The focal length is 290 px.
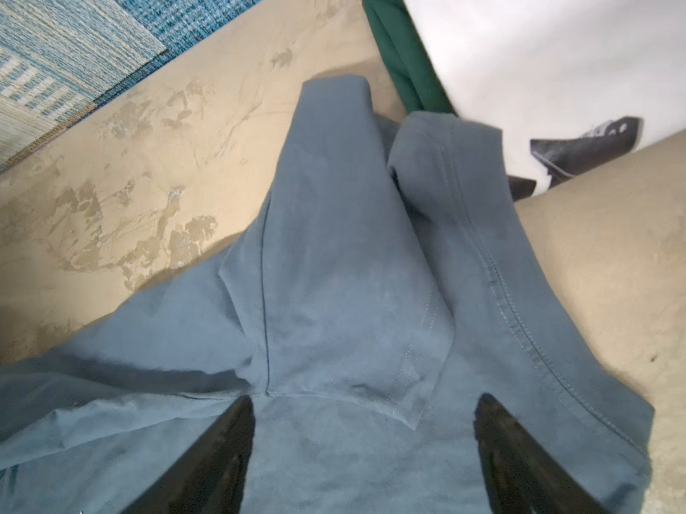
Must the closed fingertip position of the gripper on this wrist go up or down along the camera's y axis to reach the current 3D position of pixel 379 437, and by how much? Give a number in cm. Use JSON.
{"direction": "down", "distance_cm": 6.5}

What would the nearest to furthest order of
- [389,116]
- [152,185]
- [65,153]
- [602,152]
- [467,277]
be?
[602,152] < [467,277] < [389,116] < [152,185] < [65,153]

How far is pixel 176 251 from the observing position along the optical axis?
294mm

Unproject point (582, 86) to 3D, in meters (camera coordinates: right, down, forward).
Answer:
(0.118, -0.079, 0.132)

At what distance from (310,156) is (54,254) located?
14.26 inches

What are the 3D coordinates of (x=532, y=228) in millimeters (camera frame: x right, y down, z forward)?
(121, -17, 174)

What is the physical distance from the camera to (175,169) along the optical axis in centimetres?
30.6

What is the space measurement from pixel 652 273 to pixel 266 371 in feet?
0.816

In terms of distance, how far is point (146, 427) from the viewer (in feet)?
0.924

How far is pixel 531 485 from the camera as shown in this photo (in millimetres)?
63

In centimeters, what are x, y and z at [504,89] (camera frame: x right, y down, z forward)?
(8.6, -8.3, 14.6)

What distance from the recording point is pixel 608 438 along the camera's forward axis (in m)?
0.149

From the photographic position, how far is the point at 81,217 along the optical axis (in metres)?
0.358

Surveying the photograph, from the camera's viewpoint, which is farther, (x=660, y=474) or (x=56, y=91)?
(x=56, y=91)

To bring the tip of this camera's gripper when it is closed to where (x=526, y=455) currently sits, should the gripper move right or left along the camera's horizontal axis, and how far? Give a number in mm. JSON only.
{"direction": "right", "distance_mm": 38}

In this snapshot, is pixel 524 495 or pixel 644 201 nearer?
pixel 524 495

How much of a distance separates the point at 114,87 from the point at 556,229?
499 millimetres

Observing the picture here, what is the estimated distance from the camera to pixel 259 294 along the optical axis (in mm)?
208

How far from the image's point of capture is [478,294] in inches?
7.15

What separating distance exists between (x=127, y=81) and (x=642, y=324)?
0.542m

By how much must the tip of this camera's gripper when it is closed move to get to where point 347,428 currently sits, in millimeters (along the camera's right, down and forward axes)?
(-2, 64, 110)

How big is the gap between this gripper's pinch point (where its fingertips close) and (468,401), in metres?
0.116

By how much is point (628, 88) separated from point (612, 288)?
0.099 metres

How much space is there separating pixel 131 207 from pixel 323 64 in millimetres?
245

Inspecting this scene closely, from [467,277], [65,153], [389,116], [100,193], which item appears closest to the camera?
[467,277]

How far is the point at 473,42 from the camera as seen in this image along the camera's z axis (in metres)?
0.153

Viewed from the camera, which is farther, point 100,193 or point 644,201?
point 100,193
